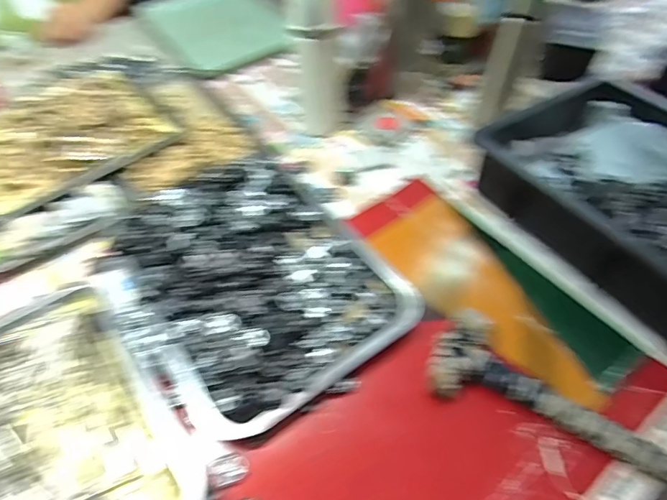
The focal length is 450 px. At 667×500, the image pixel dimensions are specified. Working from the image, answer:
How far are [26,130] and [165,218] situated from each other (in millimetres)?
288

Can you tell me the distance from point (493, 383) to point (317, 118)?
0.48m

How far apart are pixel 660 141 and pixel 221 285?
594mm

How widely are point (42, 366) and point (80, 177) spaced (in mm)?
268

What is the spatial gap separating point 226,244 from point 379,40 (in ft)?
1.46

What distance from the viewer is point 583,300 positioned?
0.52 metres

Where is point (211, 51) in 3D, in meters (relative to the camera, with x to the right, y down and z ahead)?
(-0.237, -0.387, 0.874)

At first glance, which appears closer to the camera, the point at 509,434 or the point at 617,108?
the point at 509,434

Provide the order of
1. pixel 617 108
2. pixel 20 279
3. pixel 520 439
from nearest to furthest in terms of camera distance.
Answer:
pixel 520 439, pixel 20 279, pixel 617 108

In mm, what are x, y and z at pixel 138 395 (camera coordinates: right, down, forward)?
(-194, 145, 447)

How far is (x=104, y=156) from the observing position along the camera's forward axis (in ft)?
2.08

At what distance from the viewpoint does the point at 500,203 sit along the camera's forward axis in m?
0.60

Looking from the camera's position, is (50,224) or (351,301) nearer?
(351,301)

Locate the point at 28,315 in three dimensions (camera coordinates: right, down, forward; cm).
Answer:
(-34.8, 7.5, 51.2)

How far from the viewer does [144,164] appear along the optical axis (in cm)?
65.5

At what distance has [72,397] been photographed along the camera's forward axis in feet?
1.52

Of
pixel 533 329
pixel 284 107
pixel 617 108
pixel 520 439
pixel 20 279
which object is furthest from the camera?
pixel 284 107

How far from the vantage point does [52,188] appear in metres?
0.61

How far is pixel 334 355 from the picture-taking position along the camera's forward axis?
48.4 centimetres

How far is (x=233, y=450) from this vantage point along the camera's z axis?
42.6cm

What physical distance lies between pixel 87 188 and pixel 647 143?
76.3 cm

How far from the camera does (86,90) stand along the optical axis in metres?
0.68
